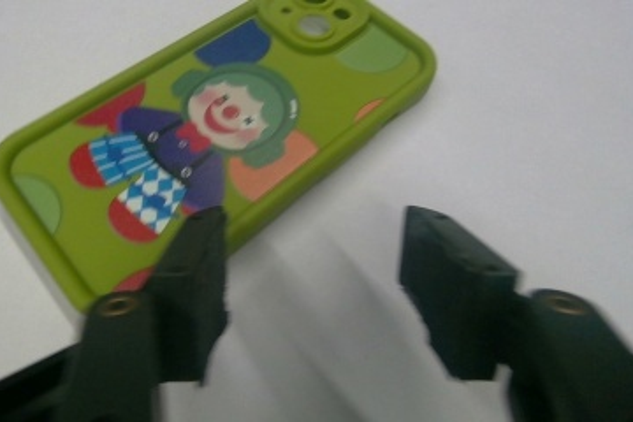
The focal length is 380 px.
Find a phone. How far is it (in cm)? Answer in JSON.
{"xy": [222, 123], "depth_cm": 13.1}
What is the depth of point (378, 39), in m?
0.151
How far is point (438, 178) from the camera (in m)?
0.136
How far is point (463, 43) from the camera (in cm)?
16.6
